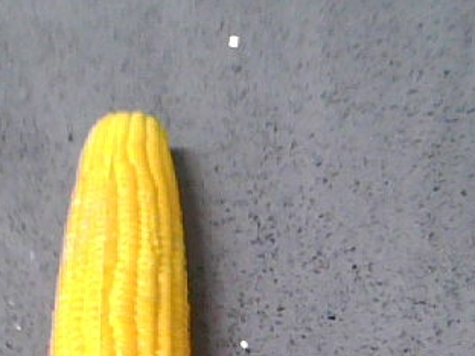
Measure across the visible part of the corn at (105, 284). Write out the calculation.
Real span ≈ 4.8 cm
Edges: (58, 282), (186, 289)
Apparent span = √((186 - 58)² + (289 - 282)²) = 128 px
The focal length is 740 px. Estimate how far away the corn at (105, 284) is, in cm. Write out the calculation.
Distance = focal length × real span / apparent span = 740 × 4.8 / 128 = 27.8 cm
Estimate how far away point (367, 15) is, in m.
0.411
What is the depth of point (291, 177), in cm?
34.9
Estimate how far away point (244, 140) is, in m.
0.368
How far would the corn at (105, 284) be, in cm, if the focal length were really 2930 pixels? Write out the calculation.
Distance = focal length × real span / apparent span = 2930 × 4.8 / 128 = 109.9 cm
